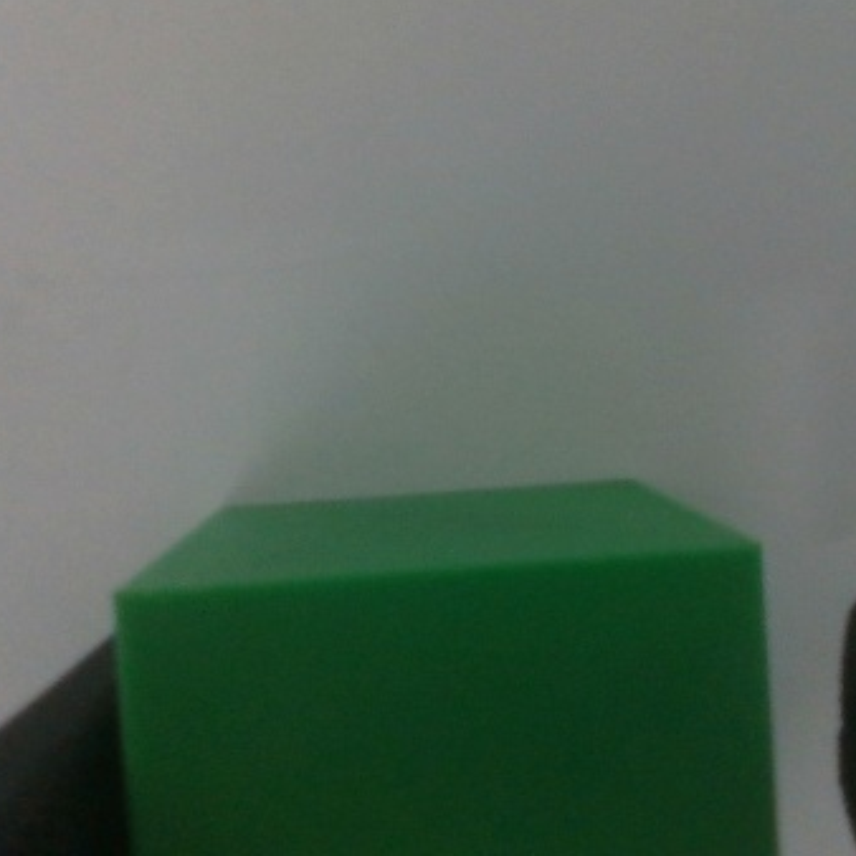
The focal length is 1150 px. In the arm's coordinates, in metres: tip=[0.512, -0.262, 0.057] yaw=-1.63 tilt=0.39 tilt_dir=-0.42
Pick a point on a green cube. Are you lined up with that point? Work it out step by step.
Green cube: at (441, 679)
Where the gripper would land: (531, 699)
Gap right in the image: about -0.012 m
Gap up in the image: about 0.008 m
Image right, in the arm's axes = (cos(yaw), sin(yaw)) = (cos(-1.63), sin(-1.63)) = (-0.059, -0.998)
Image up, in the arm's axes = (-sin(yaw), cos(yaw)) = (0.998, -0.059)
Move = gap right * image right + gap up * image up = -0.012 * (-0.059, -0.998) + 0.008 * (0.998, -0.059) = (0.009, 0.012) m
Target = tip + move = (0.512, -0.262) + (0.009, 0.012) = (0.521, -0.250) m
Length of the move = sqrt(0.009^2 + 0.012^2) = 0.015 m
Lined up (within 0.02 m)? 0.015 < 0.02, so yes
